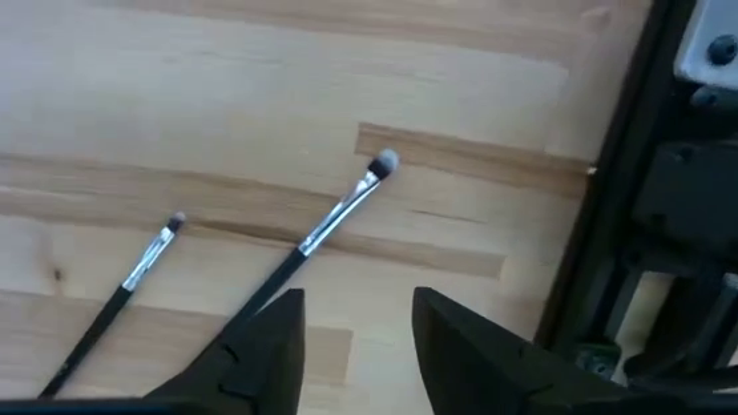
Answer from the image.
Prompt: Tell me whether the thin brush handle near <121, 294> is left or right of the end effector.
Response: left

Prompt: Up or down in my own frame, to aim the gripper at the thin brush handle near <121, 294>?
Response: down

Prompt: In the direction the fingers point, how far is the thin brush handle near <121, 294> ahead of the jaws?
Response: approximately 6.2 cm

